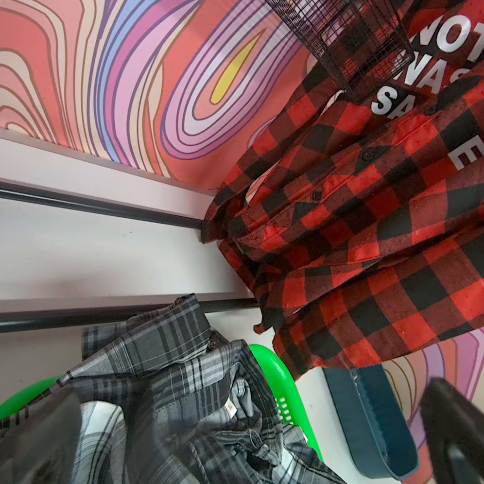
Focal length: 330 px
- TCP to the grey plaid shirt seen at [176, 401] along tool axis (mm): 130
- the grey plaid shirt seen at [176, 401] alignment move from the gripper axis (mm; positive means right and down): [-55, 177]
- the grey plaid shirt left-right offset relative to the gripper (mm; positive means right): -55
